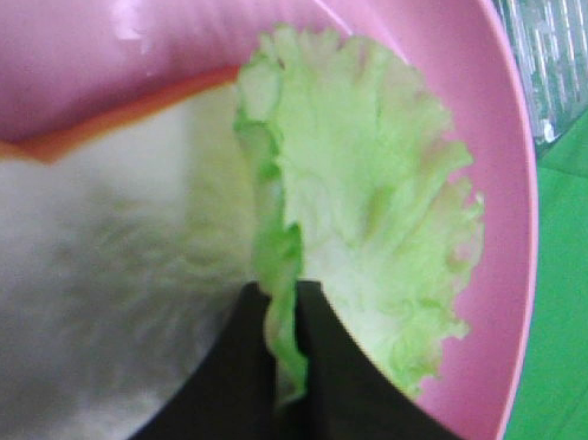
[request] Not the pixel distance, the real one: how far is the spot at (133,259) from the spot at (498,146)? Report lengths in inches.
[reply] Somewhere around 4.6 inches.
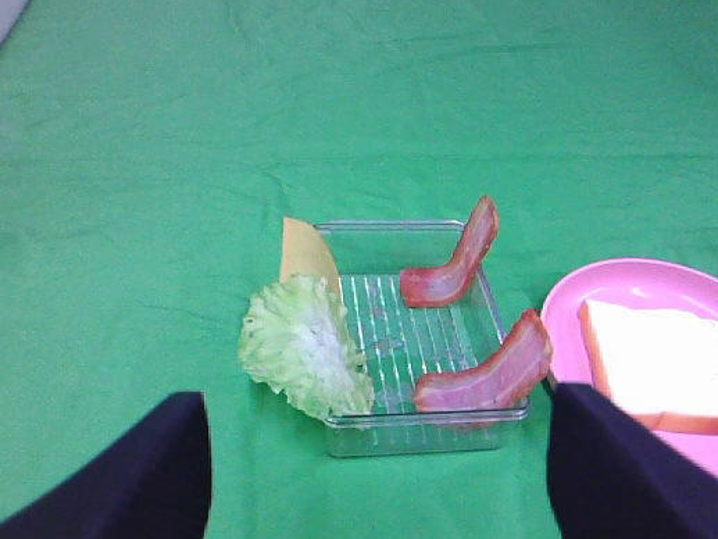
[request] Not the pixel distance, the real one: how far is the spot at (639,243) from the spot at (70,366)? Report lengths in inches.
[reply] Somewhere around 19.8 inches.
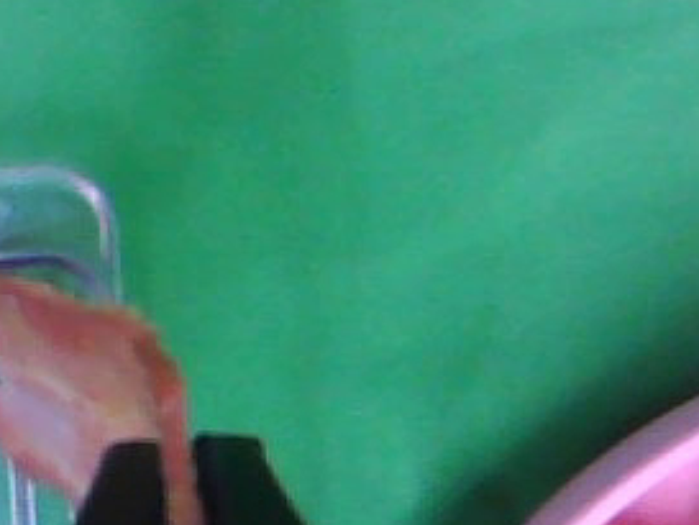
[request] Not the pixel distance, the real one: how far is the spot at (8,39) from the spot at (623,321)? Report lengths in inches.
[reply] Somewhere around 4.8 inches.
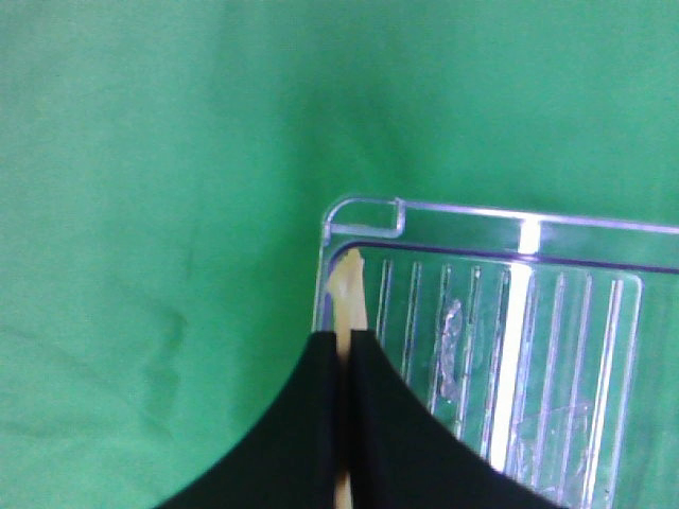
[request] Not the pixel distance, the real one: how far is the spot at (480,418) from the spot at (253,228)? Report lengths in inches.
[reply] Somewhere around 4.3 inches.
